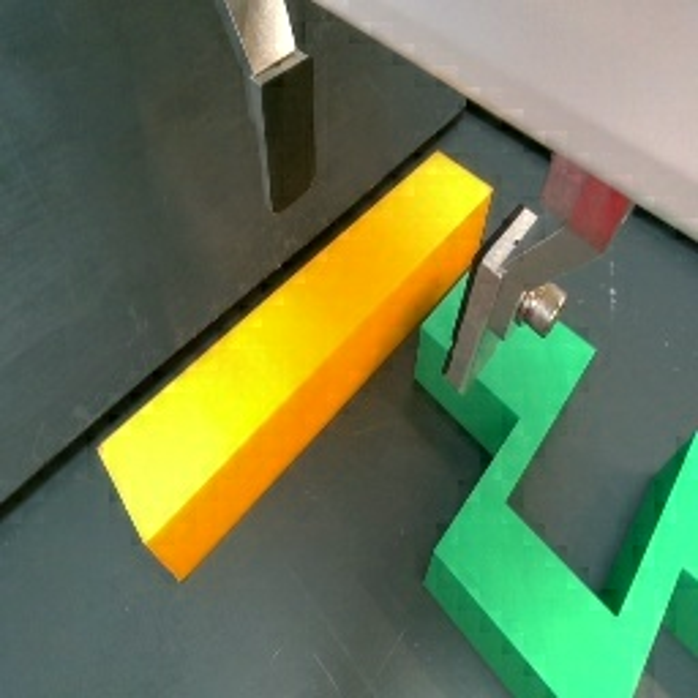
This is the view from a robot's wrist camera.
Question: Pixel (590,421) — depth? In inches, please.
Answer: 7.8in

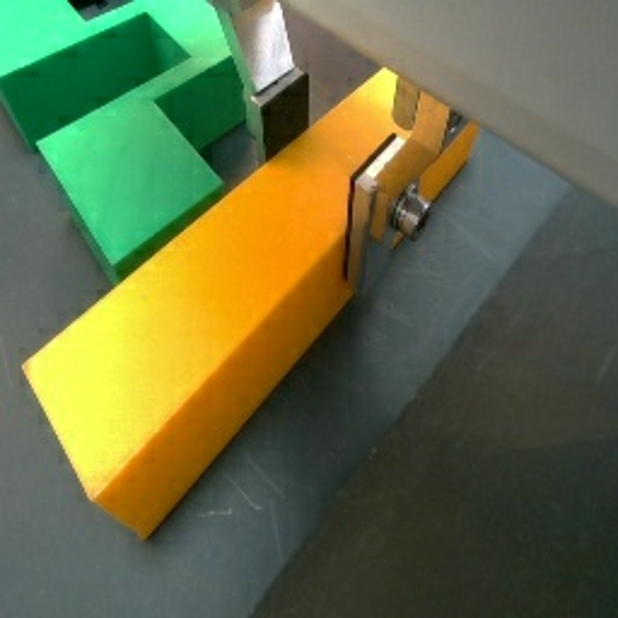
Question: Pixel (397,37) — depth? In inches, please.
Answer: 2.5in

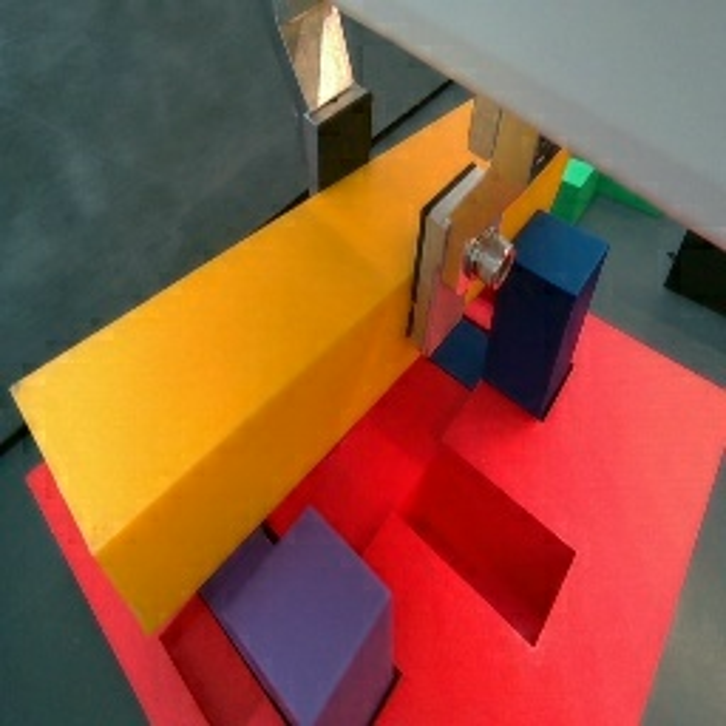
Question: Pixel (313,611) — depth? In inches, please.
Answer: 4.3in

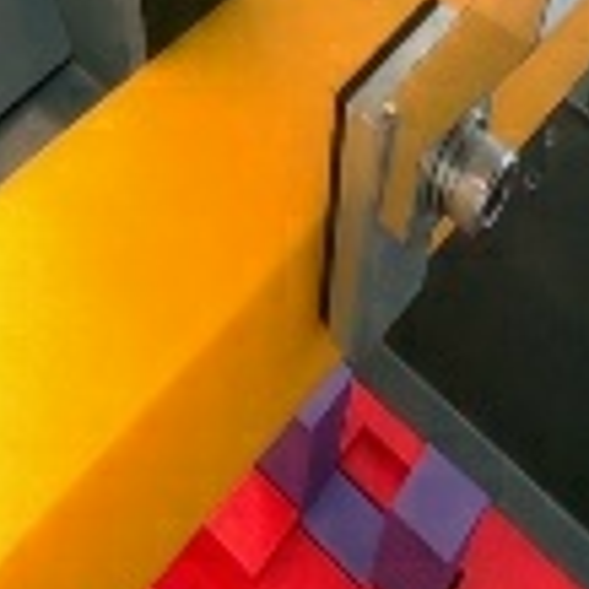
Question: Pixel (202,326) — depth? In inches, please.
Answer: 4.3in

